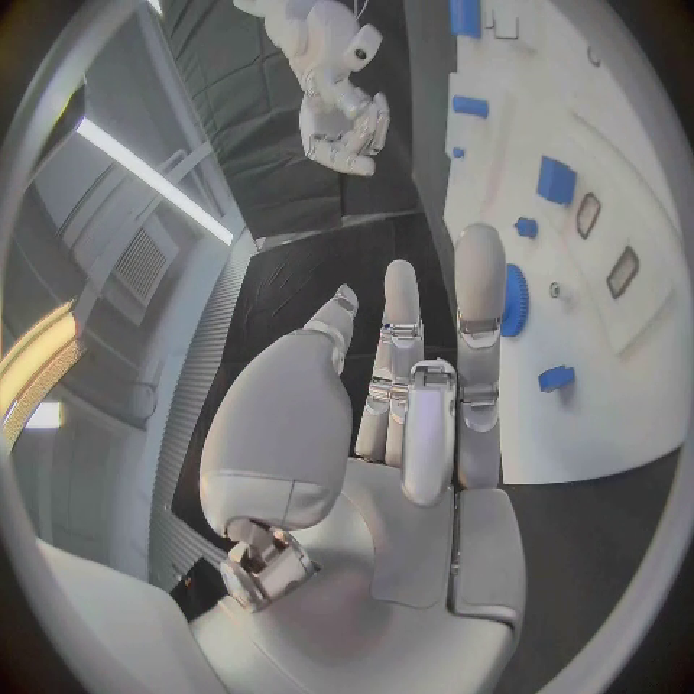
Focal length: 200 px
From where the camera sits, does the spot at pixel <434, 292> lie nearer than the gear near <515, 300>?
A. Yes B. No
B. No
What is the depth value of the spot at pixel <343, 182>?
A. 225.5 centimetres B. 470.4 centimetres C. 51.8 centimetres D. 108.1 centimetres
D. 108.1 centimetres
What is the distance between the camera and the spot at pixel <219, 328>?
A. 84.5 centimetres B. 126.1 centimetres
B. 126.1 centimetres
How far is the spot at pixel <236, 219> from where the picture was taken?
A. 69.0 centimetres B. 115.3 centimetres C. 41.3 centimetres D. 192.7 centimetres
D. 192.7 centimetres
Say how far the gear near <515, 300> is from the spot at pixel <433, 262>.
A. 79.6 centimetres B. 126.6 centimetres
A. 79.6 centimetres
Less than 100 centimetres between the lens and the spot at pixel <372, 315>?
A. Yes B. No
A. Yes
